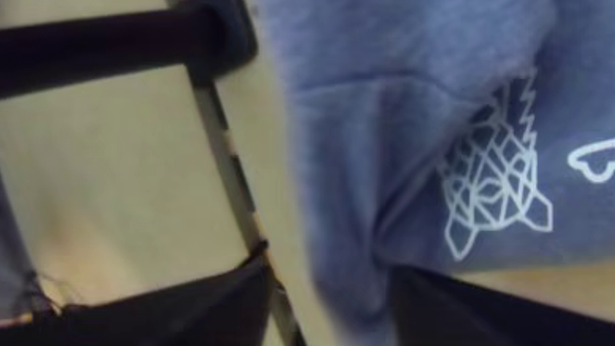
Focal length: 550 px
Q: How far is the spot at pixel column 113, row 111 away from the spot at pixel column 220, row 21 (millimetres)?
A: 136
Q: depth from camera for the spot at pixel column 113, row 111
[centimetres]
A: 35.6
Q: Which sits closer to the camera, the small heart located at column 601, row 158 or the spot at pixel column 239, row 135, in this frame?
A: small heart located at column 601, row 158
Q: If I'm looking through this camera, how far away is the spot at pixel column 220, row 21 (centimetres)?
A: 26.0
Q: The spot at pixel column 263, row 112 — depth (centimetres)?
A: 26.7
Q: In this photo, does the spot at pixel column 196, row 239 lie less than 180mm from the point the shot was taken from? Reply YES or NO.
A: NO
